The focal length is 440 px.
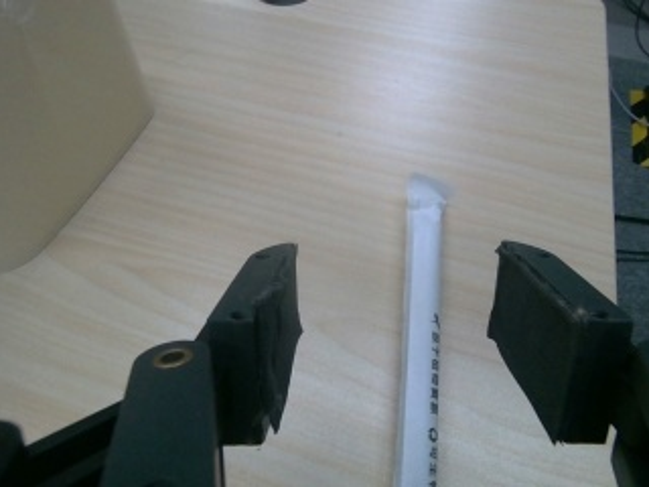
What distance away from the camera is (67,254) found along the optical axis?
221 millimetres

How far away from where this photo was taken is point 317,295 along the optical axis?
0.668 feet

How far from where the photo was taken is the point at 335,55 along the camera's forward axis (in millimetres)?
305

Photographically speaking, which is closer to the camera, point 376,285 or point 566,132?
point 376,285

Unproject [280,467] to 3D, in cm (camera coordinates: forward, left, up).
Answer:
(16.5, 1.6, -8.4)

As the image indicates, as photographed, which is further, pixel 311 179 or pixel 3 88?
pixel 311 179

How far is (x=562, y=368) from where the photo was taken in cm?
7.1

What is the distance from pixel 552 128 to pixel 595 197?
5.5 centimetres

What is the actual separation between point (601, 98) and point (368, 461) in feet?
0.874

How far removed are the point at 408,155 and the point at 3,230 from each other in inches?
7.89

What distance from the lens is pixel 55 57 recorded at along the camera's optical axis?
19.6 centimetres

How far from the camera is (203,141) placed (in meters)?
0.261

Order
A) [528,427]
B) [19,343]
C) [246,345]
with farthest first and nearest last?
[19,343] > [528,427] > [246,345]

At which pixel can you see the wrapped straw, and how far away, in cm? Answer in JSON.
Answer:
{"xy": [422, 325], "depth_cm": 18.6}

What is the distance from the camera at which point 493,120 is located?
0.265 metres

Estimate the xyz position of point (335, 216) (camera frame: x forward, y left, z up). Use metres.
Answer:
(0.228, -0.006, 0.014)

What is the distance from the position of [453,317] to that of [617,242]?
3.267 feet

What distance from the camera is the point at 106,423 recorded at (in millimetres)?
66
